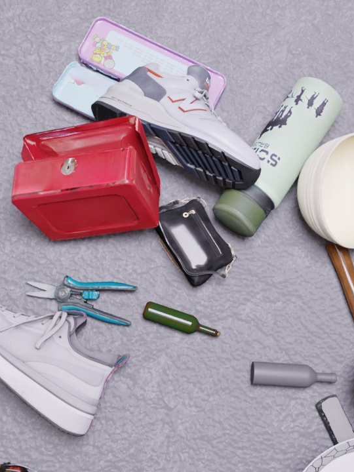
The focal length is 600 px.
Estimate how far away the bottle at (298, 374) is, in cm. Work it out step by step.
Opposite edges: (250, 373), (336, 378)
Actual size parallel to the image plane ≈ 11.4 cm
Size in pixels = √((336 − 250)² + (378 − 373)²) = 86 px
Depth = focal length × actual size ÷ size in pixels = 600 × 11.4 ÷ 86 = 79.5 cm
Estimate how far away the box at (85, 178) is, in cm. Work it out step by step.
Opposite edges: (12, 179), (159, 179)
Actual size parallel to the image plane ≈ 18.2 cm
Size in pixels = 159 − 12 = 147 px
Depth = focal length × actual size ÷ size in pixels = 600 × 18.2 ÷ 147 = 74.3 cm
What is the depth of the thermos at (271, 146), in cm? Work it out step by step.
Opposite edges: (325, 82), (228, 229)
Actual size parallel to the image plane ≈ 24.1 cm
Size in pixels = √((325 − 228)² + (229 − 82)²) = 176 px
Depth = focal length × actual size ÷ size in pixels = 600 × 24.1 ÷ 176 = 82.2 cm
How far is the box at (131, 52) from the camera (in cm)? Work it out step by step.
Opposite edges: (81, 43), (213, 108)
Actual size parallel to the image plane ≈ 20.8 cm
Size in pixels = √((213 − 81)² + (108 − 43)²) = 147 px
Depth = focal length × actual size ÷ size in pixels = 600 × 20.8 ÷ 147 = 84.9 cm
